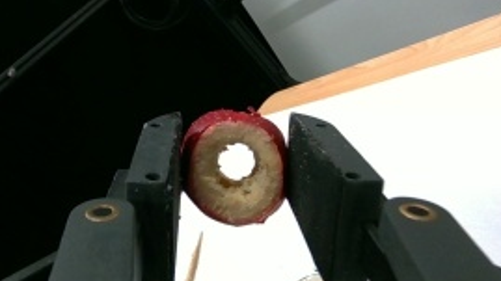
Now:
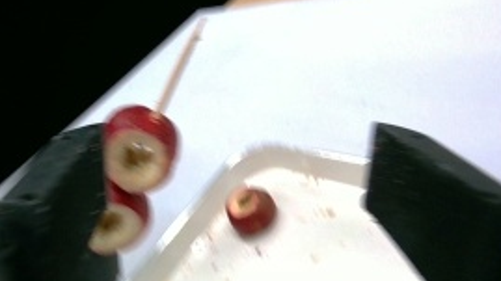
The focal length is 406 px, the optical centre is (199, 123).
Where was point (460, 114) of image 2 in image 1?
out of view
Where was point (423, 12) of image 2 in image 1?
[445, 100]
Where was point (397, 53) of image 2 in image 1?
[428, 148]
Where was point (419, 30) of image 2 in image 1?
[446, 121]
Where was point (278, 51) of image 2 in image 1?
hidden
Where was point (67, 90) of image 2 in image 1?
hidden
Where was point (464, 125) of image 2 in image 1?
out of view
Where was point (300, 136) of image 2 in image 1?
hidden
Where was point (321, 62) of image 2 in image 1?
hidden
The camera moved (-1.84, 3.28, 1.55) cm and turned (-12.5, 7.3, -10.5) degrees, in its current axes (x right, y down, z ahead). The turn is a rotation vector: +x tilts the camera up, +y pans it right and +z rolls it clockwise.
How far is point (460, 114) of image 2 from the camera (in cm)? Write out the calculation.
In image 1: out of view, so can't triangulate
Estimated depth ≈ 23.3 cm
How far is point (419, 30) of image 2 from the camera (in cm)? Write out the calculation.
In image 1: (446, 121)
Lens distortion: small
With the camera's turn undone = (446, 121) rotated by (12.5, -7.3, 10.5) degrees = (387, 73)
Disparity in y = 73 − 30 = 43 px
Pixels from centre = 73 − 123 = -50 px
Depth = (focal length × move down − pixels from centre × move ahead) / disparity = (406 × 3.28 − (-50) × 1.55) / 43 = (1331.68 − (-77.5)) / 43 = 1409.18 / 43 = 32.8 cm
